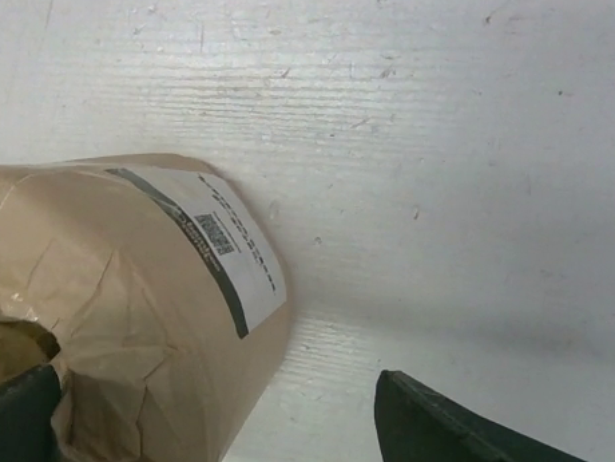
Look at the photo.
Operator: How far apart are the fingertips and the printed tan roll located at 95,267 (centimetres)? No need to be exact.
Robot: roughly 4 cm
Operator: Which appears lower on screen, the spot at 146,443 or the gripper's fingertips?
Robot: the spot at 146,443
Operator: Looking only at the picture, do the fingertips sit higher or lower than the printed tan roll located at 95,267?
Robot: lower
